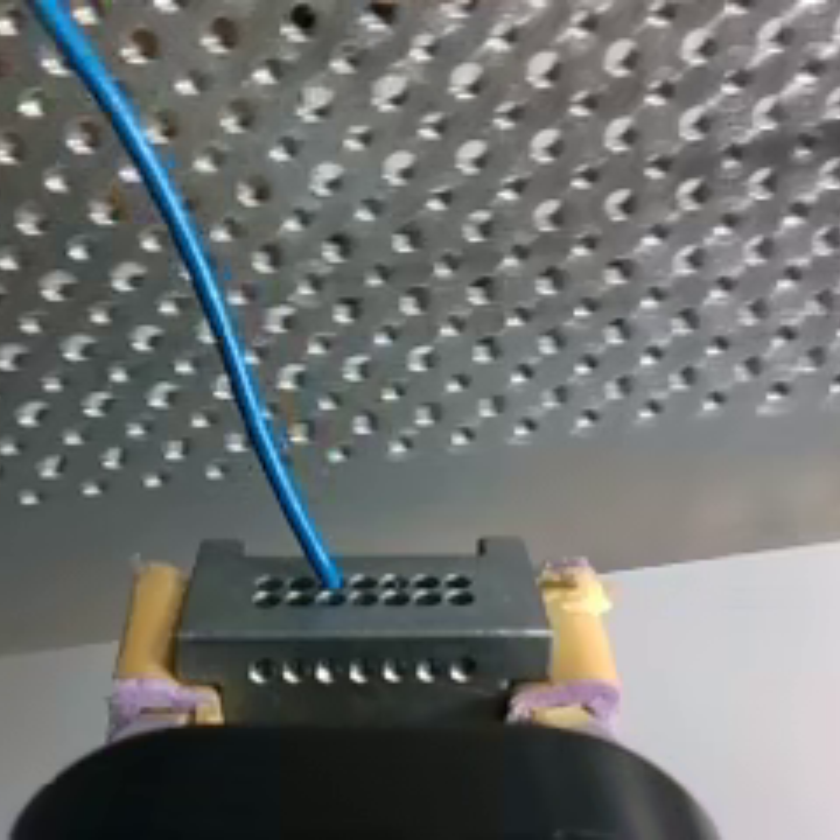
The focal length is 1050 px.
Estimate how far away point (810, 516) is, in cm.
36.3
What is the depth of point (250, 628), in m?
0.112
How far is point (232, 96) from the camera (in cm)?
26.7
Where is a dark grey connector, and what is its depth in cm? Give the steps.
Location: (362, 652)
Edge pixels: (176, 631), (547, 631)
Apparent size = 547 − 176 = 371 px
True size ≈ 4.0 cm
Distance from the camera = focal length × true size ÷ apparent size = 1050 × 4.0 ÷ 371 = 11.3 cm
